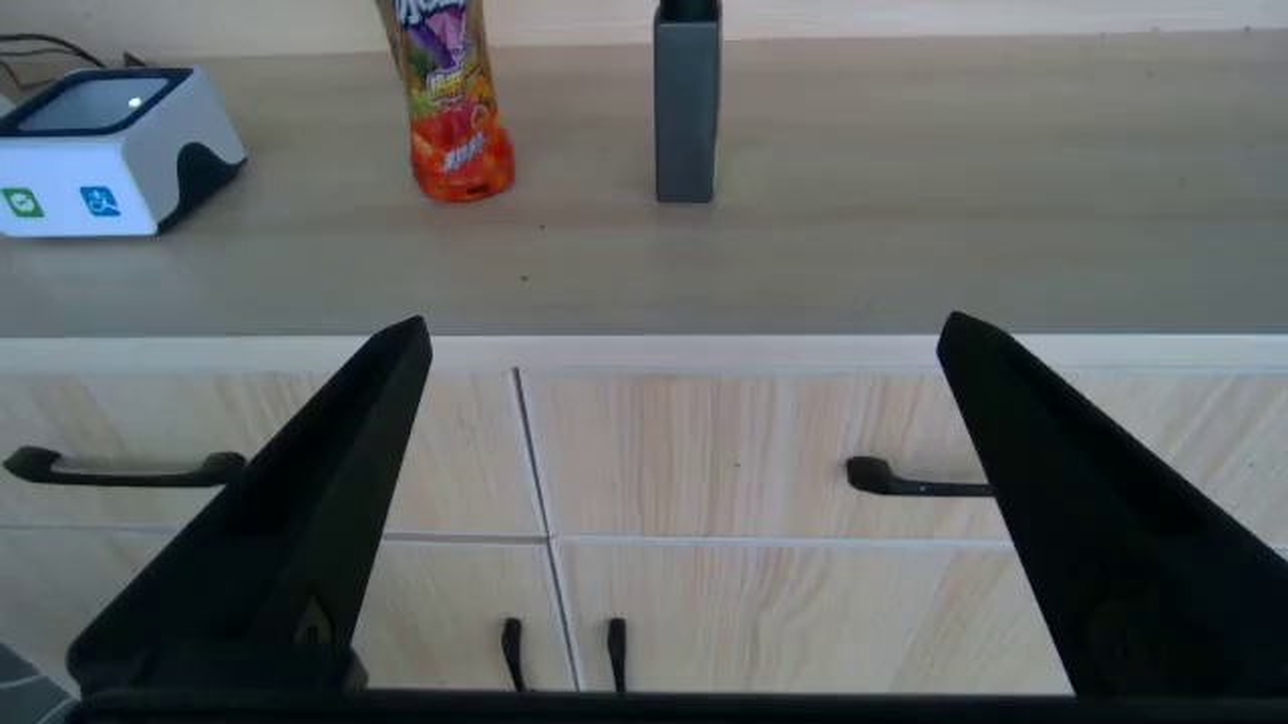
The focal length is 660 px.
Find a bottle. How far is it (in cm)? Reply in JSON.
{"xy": [463, 149], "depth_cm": 37.9}
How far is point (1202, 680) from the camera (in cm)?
6.6
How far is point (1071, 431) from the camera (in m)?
0.092
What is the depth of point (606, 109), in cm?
50.0
